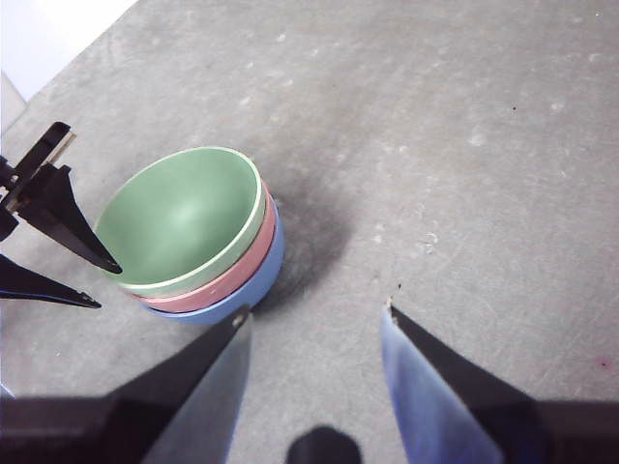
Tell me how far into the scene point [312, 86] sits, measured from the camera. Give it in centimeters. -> 58.2
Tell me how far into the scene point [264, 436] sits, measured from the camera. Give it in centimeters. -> 34.7
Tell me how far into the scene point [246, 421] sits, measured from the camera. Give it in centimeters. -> 35.6
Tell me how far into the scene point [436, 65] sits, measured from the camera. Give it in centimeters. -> 53.9
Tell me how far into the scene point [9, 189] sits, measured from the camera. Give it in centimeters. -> 29.0
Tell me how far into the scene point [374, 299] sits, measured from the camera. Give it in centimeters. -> 38.6
